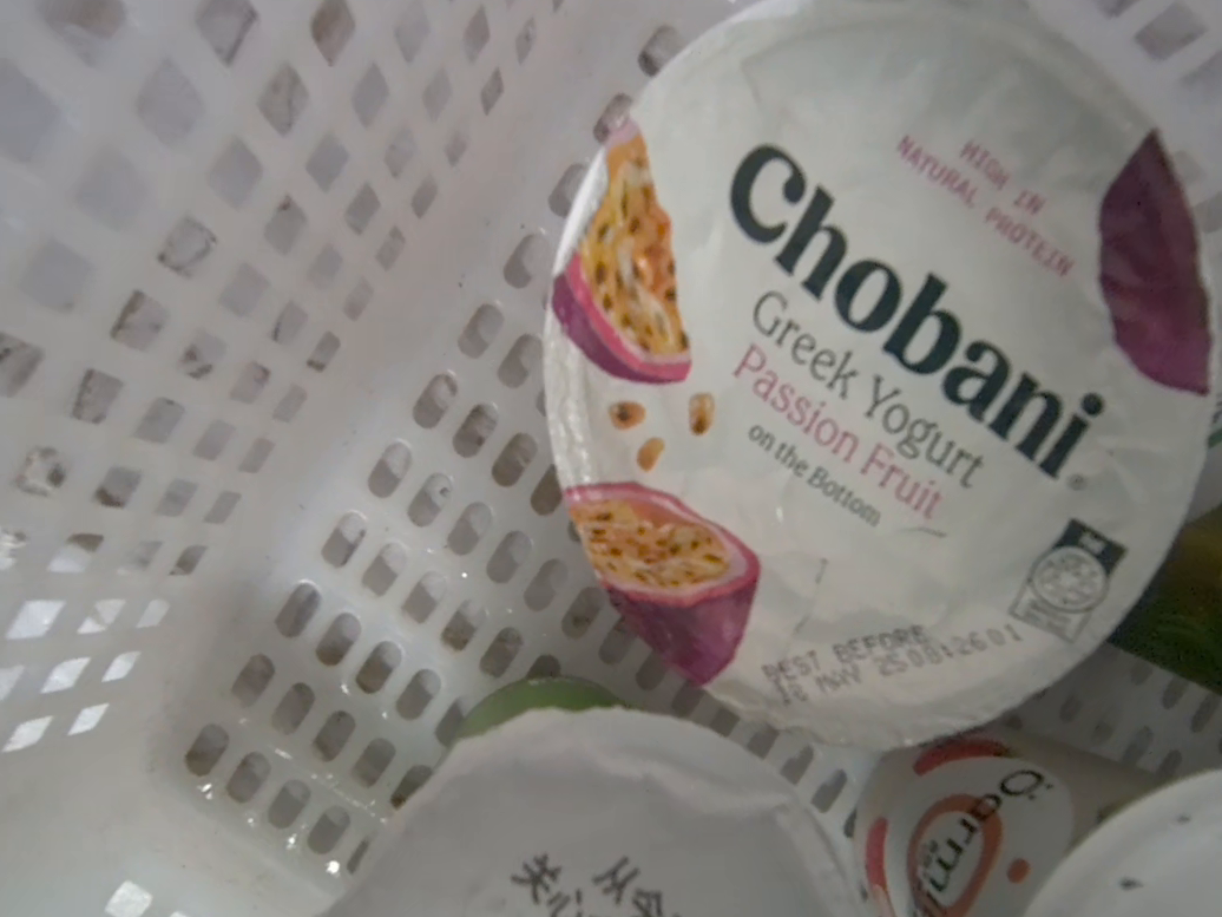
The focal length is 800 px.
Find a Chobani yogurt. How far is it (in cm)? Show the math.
Location: (875, 365)
Endpoints: (551, 429), (1206, 293)
Span in the image = sqrt((1206 - 551)^2 + (429 - 293)^2) = 669 px
Real span: about 9.4 cm
Depth = focal length * real span / span in the image = 800 * 9.4 / 669 = 11.2 cm
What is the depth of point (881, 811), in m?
0.171
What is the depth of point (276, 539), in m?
0.162
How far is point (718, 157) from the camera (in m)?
0.116
